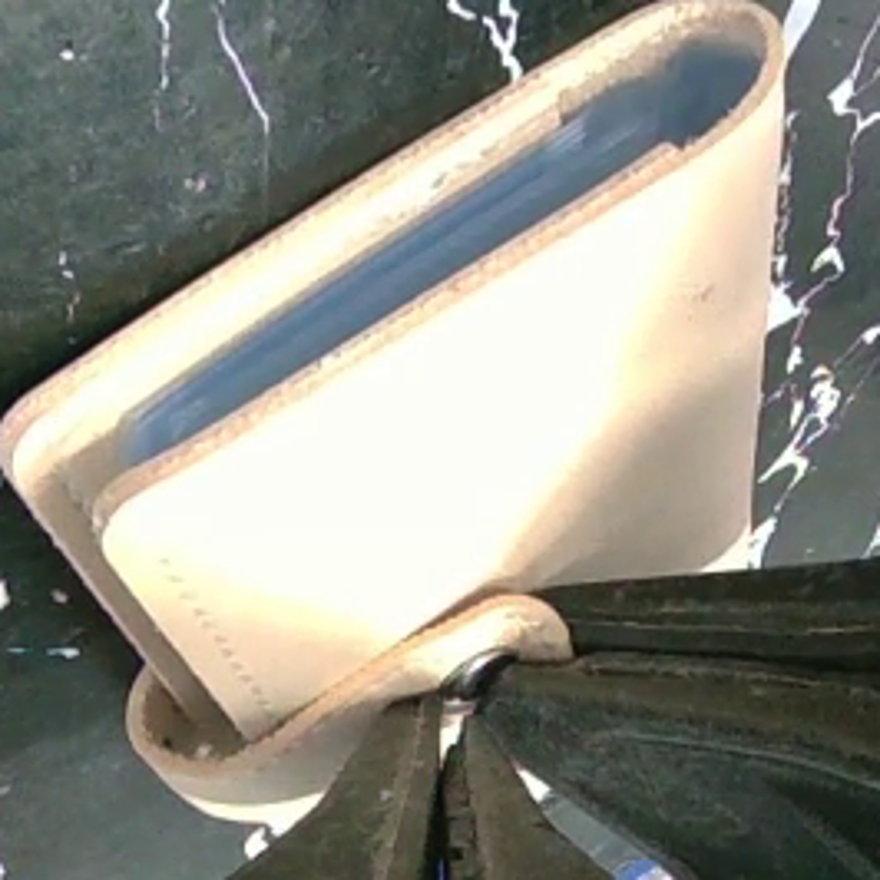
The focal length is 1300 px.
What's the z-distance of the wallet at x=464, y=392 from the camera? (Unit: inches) Close to 4.4 inches.
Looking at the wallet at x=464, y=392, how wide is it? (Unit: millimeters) It's about 71 millimeters across.
